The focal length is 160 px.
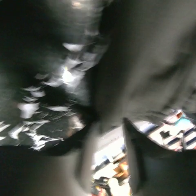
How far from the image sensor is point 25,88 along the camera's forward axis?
0.224ft

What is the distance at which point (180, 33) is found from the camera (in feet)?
0.269

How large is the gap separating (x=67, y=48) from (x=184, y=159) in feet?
0.173

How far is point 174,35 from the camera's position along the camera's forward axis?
0.081 m

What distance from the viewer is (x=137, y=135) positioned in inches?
3.71

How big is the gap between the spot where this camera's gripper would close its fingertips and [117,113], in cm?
3.0

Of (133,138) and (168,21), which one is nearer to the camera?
(168,21)

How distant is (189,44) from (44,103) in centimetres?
9.5

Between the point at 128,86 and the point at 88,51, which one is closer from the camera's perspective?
the point at 88,51

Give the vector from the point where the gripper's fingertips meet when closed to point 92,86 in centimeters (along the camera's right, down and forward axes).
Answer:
(-1.4, -2.8, -5.3)

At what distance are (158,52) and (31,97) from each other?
0.070 m

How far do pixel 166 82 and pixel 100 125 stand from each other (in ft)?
0.207

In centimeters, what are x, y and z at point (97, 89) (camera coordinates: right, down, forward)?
(0.0, -0.5, 9.9)

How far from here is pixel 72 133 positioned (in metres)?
0.153

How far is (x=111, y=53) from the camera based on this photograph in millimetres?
74

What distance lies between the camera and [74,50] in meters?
0.064

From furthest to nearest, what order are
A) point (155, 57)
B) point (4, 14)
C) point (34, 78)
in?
1. point (155, 57)
2. point (34, 78)
3. point (4, 14)

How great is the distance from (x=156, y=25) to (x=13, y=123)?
0.280 ft

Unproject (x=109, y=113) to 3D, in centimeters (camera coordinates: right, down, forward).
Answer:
(0.9, 1.2, 12.1)

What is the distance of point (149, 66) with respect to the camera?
9.4 centimetres

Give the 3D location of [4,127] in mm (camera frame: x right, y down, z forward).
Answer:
(-48, 15, 86)

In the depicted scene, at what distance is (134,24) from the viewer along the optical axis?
0.210 feet

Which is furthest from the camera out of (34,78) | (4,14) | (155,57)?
(155,57)

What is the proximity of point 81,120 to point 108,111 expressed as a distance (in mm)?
28

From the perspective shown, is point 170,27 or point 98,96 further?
point 98,96

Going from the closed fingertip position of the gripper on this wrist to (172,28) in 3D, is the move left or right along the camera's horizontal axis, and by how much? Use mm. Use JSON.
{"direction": "right", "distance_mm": 25}
